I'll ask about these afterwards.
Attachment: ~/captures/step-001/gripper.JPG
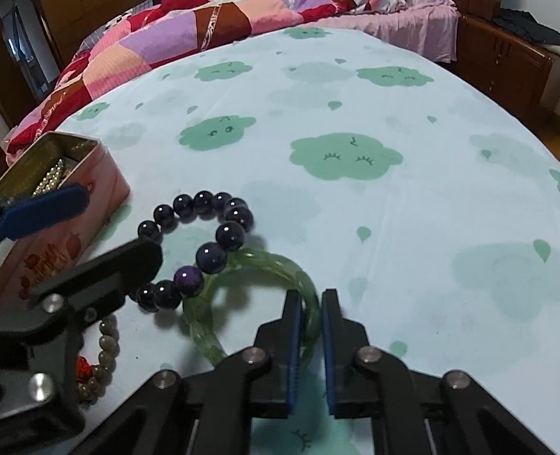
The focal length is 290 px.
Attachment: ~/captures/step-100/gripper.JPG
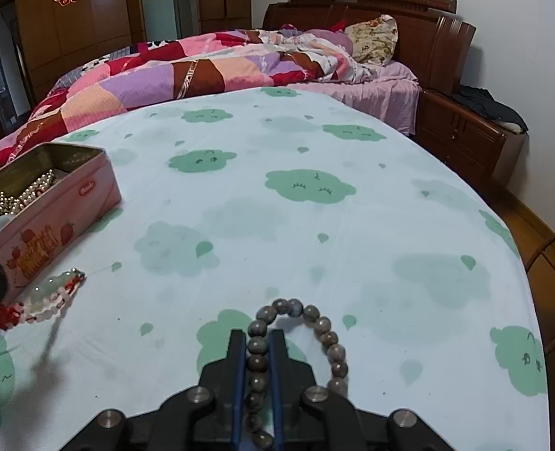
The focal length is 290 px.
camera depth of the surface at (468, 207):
20.4 centimetres
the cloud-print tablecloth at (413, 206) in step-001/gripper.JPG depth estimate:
14.2 centimetres
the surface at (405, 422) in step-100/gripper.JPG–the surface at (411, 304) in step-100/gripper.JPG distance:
9.1 centimetres
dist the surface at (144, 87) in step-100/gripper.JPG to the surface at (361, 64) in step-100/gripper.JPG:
115.6 centimetres
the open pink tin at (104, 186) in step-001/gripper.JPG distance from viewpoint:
17.5 centimetres
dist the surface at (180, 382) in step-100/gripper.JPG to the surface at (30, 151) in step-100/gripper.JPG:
30.3 centimetres
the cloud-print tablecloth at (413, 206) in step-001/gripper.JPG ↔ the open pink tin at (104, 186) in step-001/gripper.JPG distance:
19.8 centimetres
